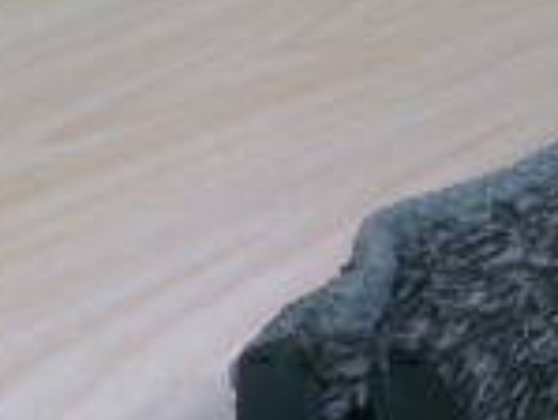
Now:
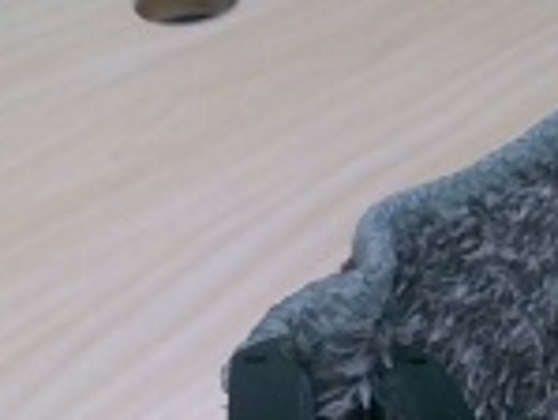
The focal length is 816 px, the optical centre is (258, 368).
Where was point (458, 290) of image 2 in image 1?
moved
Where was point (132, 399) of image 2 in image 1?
hidden
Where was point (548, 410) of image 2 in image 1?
moved
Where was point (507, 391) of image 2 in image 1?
moved
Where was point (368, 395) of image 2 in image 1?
moved
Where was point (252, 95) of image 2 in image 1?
out of view
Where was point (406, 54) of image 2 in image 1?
out of view
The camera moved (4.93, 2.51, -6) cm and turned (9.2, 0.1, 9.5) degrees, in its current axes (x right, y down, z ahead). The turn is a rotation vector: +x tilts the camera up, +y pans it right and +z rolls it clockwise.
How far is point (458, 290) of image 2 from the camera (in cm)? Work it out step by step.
Match in image 1: it moved, so can't triangulate
Estimated depth ≈ 10.3 cm
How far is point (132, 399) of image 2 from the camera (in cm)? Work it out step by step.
Match in image 1: hidden, so can't triangulate
Estimated depth ≈ 22.5 cm
